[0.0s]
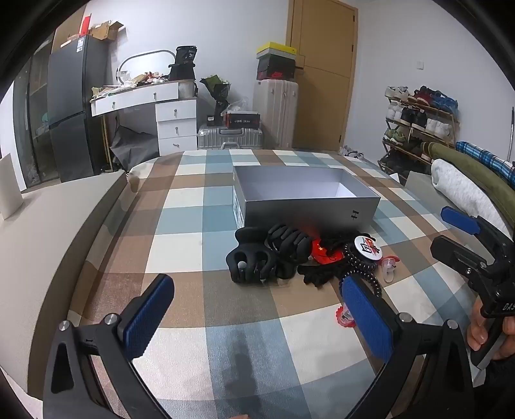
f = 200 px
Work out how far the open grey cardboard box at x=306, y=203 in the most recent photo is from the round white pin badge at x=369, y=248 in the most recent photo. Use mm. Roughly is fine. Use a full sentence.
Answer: The vector from the open grey cardboard box at x=306, y=203 in the most recent photo to the round white pin badge at x=369, y=248 in the most recent photo has a length of 99 millimeters.
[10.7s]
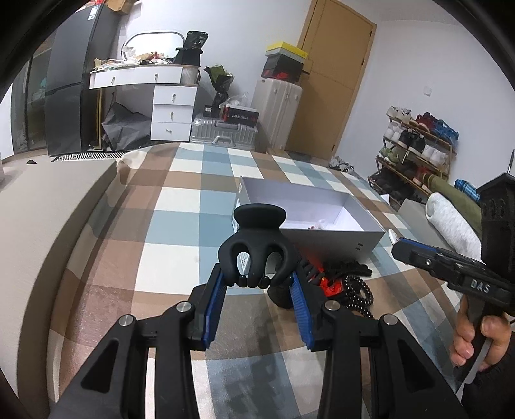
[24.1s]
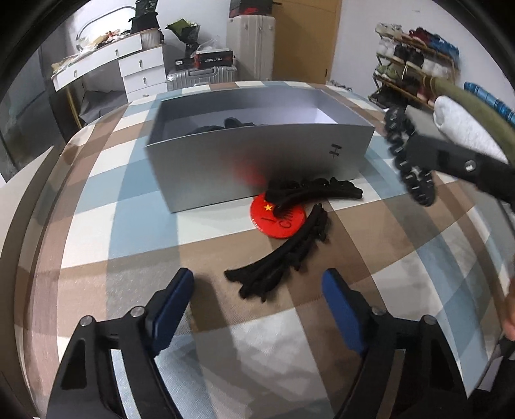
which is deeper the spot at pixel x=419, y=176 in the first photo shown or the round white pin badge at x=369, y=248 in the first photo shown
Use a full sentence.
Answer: Of the spot at pixel x=419, y=176 in the first photo shown and the round white pin badge at x=369, y=248 in the first photo shown, the camera is farther from the spot at pixel x=419, y=176 in the first photo shown.
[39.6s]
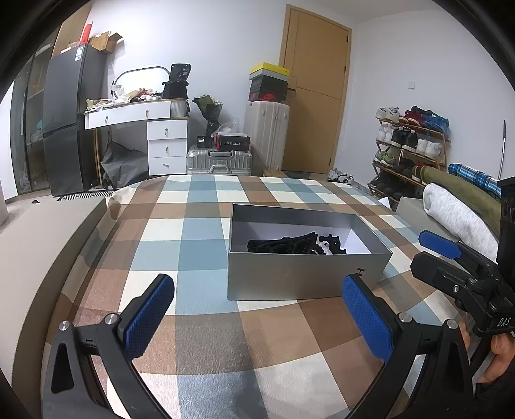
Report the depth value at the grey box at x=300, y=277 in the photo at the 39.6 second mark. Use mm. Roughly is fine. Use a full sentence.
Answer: In camera coordinates, the grey box at x=300, y=277 in the photo at the 39.6 second mark has a depth of 183 millimeters.
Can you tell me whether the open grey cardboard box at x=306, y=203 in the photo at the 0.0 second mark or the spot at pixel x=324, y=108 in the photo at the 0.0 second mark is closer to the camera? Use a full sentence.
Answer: For the open grey cardboard box at x=306, y=203 in the photo at the 0.0 second mark versus the spot at pixel x=324, y=108 in the photo at the 0.0 second mark, closer to the camera is the open grey cardboard box at x=306, y=203 in the photo at the 0.0 second mark.
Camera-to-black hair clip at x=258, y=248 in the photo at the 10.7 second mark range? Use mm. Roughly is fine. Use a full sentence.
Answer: The picture puts the black hair clip at x=258, y=248 in the photo at the 10.7 second mark at a depth of 114 millimeters.
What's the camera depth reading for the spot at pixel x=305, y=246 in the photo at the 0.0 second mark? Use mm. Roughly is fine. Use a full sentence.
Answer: The scene depth at the spot at pixel x=305, y=246 in the photo at the 0.0 second mark is 178 millimeters.
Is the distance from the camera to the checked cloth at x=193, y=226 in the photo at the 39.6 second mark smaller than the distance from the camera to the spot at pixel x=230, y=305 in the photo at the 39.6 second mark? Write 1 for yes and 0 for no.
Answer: 0
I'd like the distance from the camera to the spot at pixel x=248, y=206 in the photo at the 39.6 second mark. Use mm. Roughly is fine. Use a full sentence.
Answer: Along the camera's viewing axis, the spot at pixel x=248, y=206 in the photo at the 39.6 second mark is 246 millimeters out.
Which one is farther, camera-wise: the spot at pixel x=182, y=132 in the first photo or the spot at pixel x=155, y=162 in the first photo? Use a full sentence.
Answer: Ranking the spot at pixel x=182, y=132 in the first photo and the spot at pixel x=155, y=162 in the first photo by depth, the farther comes out as the spot at pixel x=182, y=132 in the first photo.
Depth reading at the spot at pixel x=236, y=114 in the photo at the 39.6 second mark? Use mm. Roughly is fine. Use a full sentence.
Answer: The z-distance from the camera to the spot at pixel x=236, y=114 in the photo at the 39.6 second mark is 1773 millimeters.
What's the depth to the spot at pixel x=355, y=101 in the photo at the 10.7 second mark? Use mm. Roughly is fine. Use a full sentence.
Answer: The spot at pixel x=355, y=101 in the photo at the 10.7 second mark appears at a camera distance of 1896 millimeters.
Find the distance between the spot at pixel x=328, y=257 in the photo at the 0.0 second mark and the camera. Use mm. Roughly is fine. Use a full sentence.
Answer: Seen from the camera, the spot at pixel x=328, y=257 in the photo at the 0.0 second mark lies at a depth of 214 millimeters.
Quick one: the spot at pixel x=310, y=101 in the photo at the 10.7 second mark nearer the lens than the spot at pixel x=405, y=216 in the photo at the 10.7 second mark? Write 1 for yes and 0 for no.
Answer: 0
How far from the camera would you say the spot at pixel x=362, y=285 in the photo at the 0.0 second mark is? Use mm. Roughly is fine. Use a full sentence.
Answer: The spot at pixel x=362, y=285 in the photo at the 0.0 second mark lies at roughly 92 millimeters from the camera.
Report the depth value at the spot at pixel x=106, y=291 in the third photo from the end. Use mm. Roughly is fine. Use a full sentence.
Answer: By my estimate, the spot at pixel x=106, y=291 in the third photo from the end is 135 millimeters from the camera.
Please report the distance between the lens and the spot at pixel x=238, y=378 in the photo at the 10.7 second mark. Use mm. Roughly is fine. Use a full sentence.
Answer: The camera sees the spot at pixel x=238, y=378 in the photo at the 10.7 second mark at a depth of 115 millimeters.
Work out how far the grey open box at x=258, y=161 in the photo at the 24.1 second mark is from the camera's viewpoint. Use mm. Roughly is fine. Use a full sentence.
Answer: The distance between the lens and the grey open box at x=258, y=161 in the photo at the 24.1 second mark is 134 millimeters.
